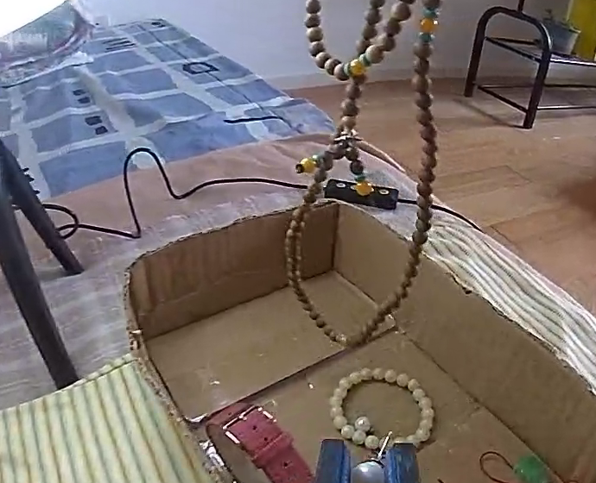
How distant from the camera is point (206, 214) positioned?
18.88 inches

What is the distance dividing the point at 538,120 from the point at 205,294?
175.9 cm

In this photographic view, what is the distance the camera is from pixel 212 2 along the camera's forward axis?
5.112 feet

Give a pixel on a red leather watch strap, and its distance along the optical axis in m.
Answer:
(267, 447), 0.212 m

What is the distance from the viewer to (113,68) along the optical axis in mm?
990

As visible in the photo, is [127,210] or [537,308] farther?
[127,210]

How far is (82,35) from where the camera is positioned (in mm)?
979

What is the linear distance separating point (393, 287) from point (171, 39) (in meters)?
1.057

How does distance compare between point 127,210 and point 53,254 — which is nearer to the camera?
point 53,254

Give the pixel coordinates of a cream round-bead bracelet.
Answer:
[382, 400]

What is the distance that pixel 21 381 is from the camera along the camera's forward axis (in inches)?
12.38

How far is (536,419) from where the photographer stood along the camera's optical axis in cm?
26.2

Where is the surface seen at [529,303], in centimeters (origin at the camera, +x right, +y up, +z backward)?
(17.8, -4.5, -38.3)

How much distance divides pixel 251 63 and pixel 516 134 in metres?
0.901

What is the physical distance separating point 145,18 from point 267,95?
90.5 centimetres

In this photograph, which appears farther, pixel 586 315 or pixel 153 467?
pixel 586 315

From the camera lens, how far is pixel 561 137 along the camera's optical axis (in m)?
1.652

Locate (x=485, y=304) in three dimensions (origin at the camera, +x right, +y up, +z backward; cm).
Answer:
(10.6, -3.5, -28.8)

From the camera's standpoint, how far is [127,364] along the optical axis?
1.072 feet
